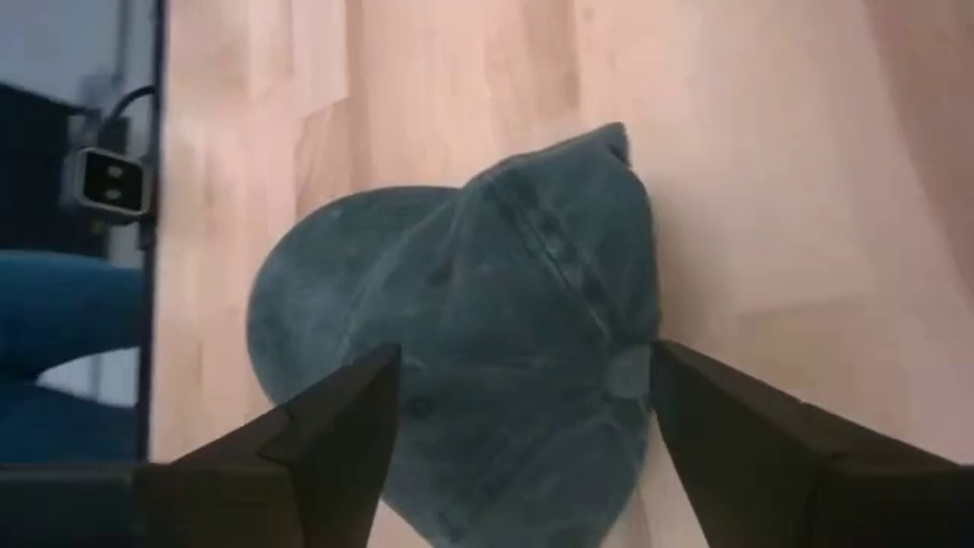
Within 1 inch, is the end effector aimed at the washed denim-like grey-green hat at column 492, row 273?
=> yes
would 3 inches of forward travel leave the gripper short of the washed denim-like grey-green hat at column 492, row 273
=> no
